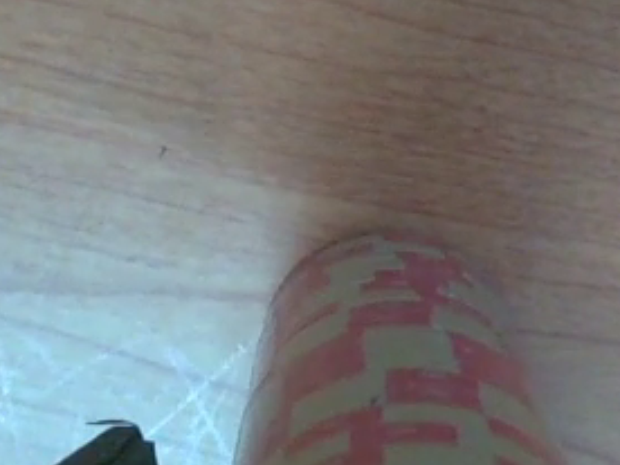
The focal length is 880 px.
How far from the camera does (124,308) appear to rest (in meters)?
0.14

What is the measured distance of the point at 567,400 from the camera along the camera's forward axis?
0.14 meters

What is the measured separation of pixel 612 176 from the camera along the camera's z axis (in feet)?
0.42

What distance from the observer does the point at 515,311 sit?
0.14m

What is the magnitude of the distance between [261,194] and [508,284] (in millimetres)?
41

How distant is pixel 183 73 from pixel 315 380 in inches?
2.04

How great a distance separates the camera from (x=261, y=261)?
0.14m

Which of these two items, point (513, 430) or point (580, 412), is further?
point (580, 412)

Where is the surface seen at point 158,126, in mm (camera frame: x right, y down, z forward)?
(-22, -15, 130)

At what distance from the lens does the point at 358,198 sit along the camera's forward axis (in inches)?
5.21

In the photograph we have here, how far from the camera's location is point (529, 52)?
12.3cm

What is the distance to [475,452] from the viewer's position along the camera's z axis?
83 millimetres

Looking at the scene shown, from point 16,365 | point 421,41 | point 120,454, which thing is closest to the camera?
point 120,454

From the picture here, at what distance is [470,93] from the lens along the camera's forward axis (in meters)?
0.13

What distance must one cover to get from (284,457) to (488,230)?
0.188ft

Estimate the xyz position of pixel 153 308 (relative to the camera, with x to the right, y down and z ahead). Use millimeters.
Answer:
(-23, 11, 140)

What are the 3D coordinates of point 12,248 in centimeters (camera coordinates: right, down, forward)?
(-4.4, 0.2, 13.8)

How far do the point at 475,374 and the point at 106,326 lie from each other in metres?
0.07

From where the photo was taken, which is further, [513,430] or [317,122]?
[317,122]

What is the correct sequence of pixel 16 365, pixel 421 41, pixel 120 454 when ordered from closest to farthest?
1. pixel 120 454
2. pixel 421 41
3. pixel 16 365

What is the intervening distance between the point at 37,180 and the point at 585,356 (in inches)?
3.49

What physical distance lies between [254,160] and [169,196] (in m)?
0.01
